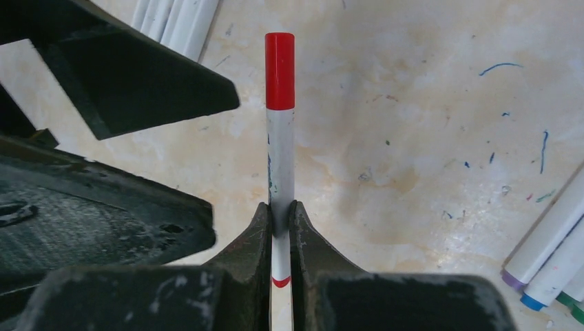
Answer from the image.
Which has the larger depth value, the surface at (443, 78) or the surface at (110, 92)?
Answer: the surface at (443, 78)
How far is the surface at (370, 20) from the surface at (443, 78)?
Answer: 6.0cm
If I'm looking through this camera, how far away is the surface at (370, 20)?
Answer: 19.4cm
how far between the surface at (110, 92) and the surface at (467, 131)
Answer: 19.7cm
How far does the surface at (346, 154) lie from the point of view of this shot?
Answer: 21.1cm
